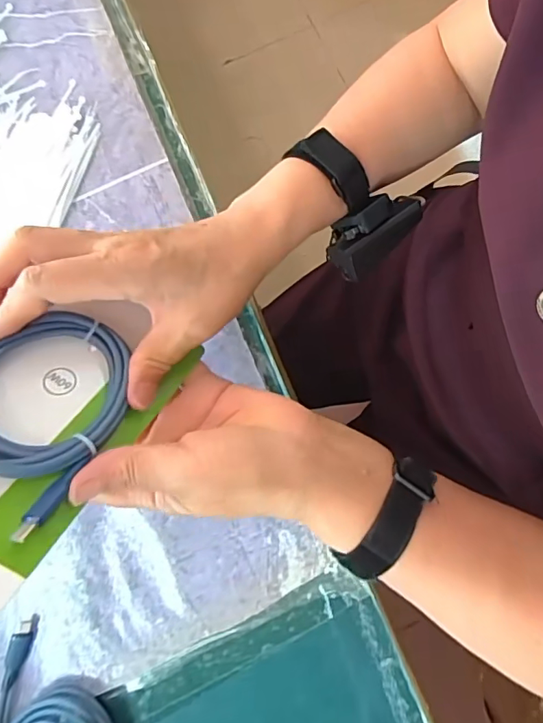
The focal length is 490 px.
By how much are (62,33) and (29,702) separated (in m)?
0.50

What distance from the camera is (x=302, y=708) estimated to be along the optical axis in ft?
1.20

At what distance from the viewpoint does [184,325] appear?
27.3 cm

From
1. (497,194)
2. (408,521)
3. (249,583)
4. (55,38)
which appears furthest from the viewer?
(55,38)

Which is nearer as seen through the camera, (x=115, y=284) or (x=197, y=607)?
(x=115, y=284)

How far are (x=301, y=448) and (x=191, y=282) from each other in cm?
10.5

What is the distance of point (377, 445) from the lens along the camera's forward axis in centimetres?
29.8

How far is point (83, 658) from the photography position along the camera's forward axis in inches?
15.51

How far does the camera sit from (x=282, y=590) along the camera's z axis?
0.37 meters

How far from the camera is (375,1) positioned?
112.8 cm

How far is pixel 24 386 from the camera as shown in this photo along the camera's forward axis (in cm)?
27.5

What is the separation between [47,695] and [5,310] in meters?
0.28

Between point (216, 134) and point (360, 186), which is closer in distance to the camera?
point (360, 186)

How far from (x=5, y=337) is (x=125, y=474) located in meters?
0.09

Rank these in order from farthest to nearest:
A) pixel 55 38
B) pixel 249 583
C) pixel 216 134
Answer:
1. pixel 216 134
2. pixel 55 38
3. pixel 249 583

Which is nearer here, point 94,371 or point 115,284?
point 115,284

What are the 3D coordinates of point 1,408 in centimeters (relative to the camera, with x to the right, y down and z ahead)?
(-12.1, 1.6, 26.6)

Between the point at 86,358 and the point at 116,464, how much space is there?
6.5 cm

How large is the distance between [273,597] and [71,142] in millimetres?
376

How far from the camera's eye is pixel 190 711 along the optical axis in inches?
14.94

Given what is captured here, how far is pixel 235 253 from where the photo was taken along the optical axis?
0.896ft

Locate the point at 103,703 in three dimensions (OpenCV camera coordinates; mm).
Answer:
(-99, 214, 391)

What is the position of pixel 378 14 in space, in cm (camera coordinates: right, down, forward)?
(28.5, -93.6, 112.6)
